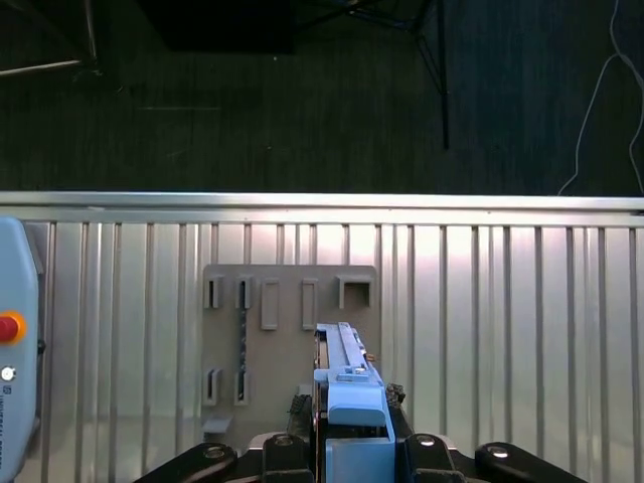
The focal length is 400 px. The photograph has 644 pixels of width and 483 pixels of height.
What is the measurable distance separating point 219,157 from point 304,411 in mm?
1251

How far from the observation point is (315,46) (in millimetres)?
1312

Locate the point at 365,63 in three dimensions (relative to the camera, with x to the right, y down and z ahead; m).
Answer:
(0.149, -0.605, 1.312)

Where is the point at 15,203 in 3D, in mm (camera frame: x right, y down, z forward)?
(-370, -53, 478)

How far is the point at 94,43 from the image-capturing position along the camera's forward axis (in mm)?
1196

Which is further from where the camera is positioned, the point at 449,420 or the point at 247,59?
the point at 247,59

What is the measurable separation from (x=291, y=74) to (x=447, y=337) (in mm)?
1095

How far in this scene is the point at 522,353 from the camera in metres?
0.485

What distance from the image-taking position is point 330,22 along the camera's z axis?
1314 millimetres

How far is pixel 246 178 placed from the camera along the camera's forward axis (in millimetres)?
1297

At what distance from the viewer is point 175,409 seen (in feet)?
1.554

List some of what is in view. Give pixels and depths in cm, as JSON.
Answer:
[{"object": "grey stand", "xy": [287, 292], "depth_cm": 47.1}]

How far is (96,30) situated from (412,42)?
101.4 cm

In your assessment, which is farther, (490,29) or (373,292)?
(490,29)

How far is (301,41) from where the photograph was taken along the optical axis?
4.303 feet

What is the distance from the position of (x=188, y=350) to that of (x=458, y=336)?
1.070 feet

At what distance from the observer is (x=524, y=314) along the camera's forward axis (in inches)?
19.16
